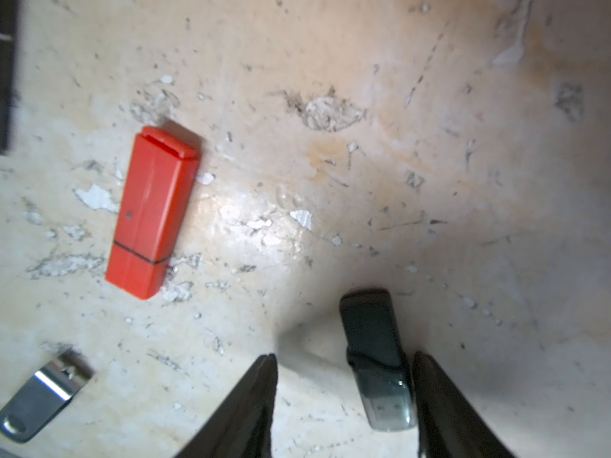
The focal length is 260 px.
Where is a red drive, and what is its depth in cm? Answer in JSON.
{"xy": [163, 164], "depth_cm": 7.5}
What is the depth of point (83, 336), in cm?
11.0
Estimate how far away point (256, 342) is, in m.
0.100
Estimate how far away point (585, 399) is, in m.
0.090
